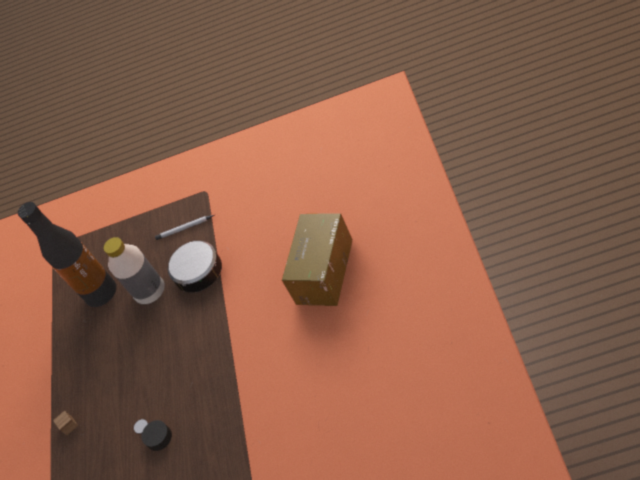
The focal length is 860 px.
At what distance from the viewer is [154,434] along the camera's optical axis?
4.105 feet

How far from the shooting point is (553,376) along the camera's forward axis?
76.75 inches

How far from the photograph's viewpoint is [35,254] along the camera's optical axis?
157.6 cm

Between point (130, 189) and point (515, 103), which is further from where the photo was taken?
point (515, 103)

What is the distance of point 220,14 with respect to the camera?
314.8 centimetres

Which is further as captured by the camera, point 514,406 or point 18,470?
point 18,470

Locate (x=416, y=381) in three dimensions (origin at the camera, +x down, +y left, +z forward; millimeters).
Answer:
(196, -134, 1199)

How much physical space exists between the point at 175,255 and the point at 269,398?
1.027 feet

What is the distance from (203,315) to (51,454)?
308mm

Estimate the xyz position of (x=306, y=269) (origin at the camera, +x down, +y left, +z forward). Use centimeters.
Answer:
(4.4, 2.0, 128.1)

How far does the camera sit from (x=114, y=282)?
1.466 m

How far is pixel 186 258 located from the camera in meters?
1.412

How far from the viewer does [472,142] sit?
2.431m

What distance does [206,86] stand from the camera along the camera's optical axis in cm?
292.6

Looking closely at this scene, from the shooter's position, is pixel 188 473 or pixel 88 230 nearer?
pixel 188 473

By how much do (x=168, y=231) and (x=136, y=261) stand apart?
0.487 ft

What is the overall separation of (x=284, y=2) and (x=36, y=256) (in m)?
1.784
